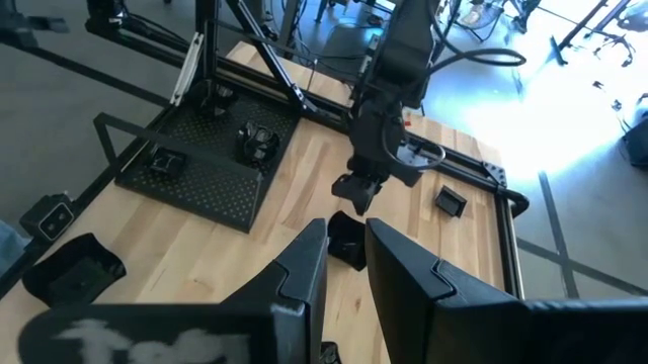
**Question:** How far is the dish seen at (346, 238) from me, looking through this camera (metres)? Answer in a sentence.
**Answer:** As far as I can tell, the dish seen at (346, 238) is 0.56 metres from the camera.

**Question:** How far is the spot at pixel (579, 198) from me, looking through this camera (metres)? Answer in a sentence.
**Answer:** As far as I can tell, the spot at pixel (579, 198) is 2.34 metres from the camera.

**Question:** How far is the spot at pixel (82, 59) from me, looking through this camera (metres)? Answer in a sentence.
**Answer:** As far as I can tell, the spot at pixel (82, 59) is 1.78 metres from the camera.

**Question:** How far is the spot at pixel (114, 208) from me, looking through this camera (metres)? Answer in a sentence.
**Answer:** As far as I can tell, the spot at pixel (114, 208) is 0.51 metres from the camera.

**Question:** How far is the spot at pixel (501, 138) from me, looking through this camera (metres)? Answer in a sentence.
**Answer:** As far as I can tell, the spot at pixel (501, 138) is 2.54 metres from the camera.

